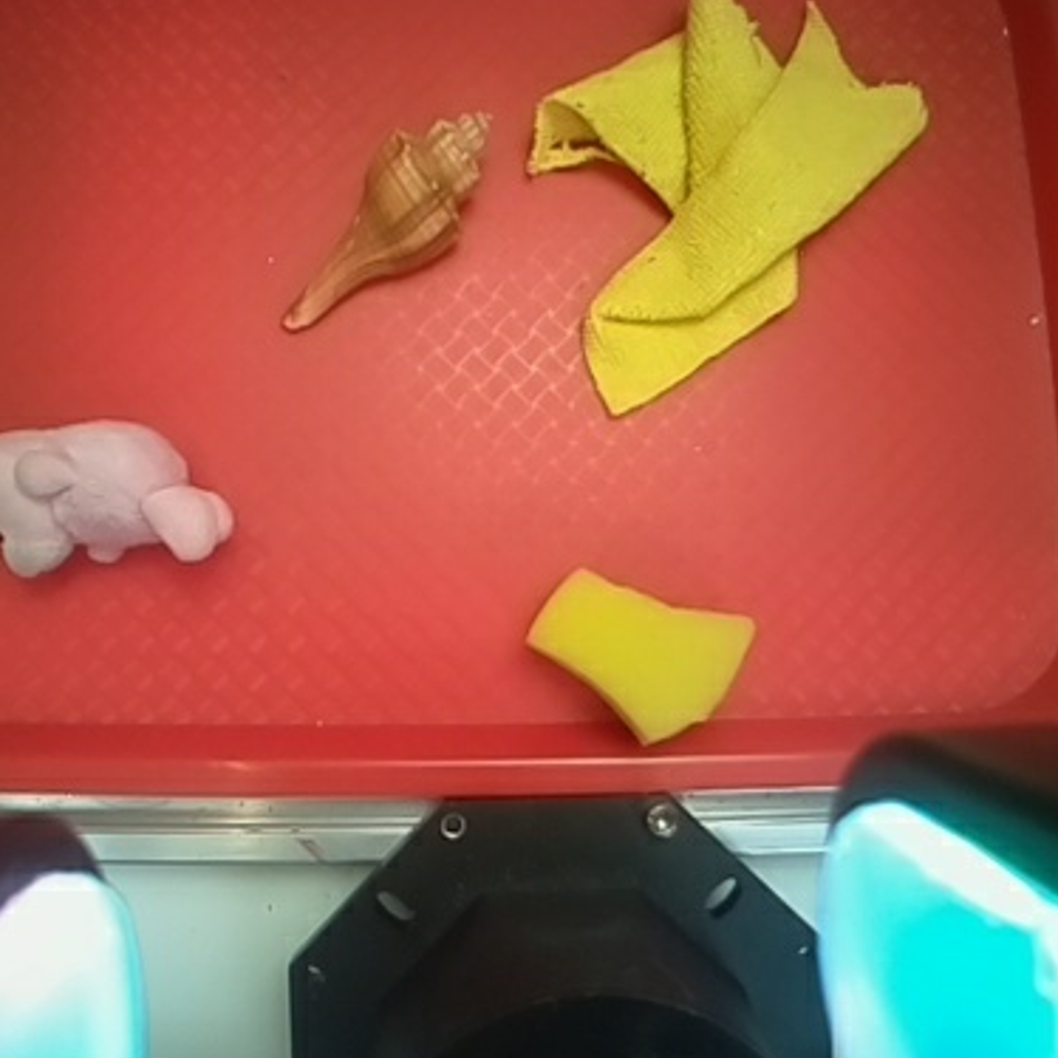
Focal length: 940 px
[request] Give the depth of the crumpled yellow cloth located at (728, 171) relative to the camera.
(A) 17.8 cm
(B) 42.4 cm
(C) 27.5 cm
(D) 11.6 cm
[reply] C
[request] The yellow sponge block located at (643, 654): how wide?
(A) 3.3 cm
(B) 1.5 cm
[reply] A
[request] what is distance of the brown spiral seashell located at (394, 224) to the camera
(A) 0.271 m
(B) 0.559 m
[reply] A
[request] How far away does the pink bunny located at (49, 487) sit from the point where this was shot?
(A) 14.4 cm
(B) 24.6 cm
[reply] B
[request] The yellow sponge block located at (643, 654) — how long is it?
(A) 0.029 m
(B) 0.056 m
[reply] B
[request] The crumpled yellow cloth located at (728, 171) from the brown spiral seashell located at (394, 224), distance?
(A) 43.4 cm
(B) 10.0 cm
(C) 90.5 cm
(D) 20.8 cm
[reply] B
